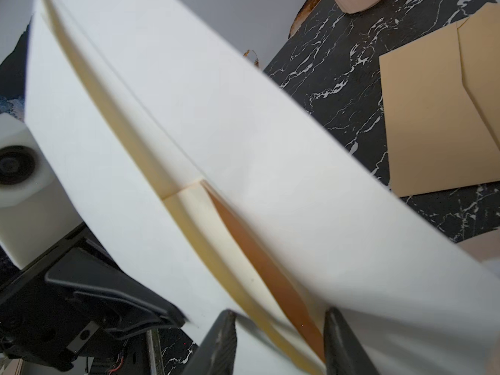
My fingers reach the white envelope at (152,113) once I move 34 millimeters left, 72 millimeters up and 4 millimeters forward.
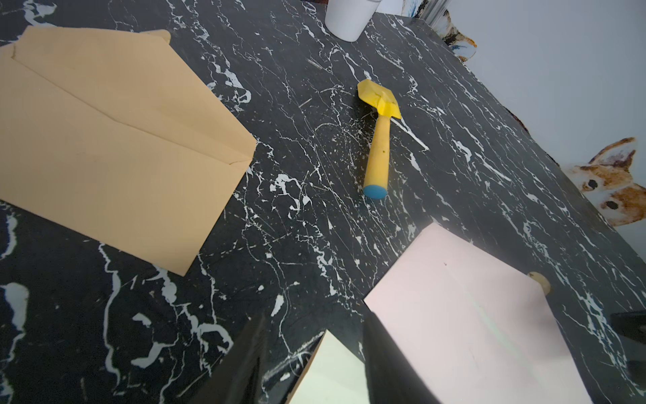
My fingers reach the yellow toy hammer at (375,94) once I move 77 millimeters right, 66 millimeters up and 255 millimeters forward.
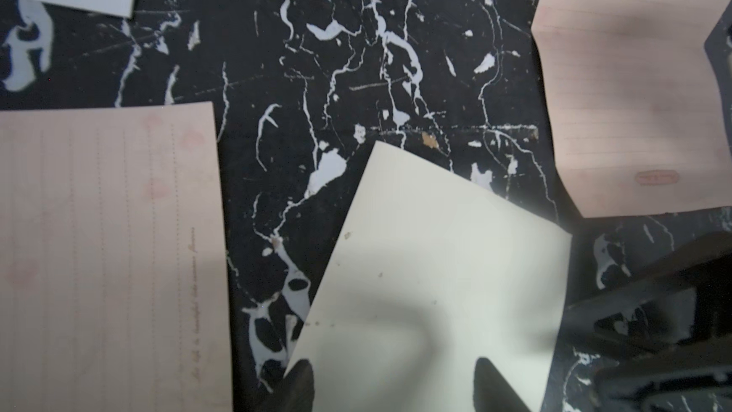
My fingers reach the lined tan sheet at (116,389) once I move 92 millimeters left, 3 millimeters down and 4 millimeters back.
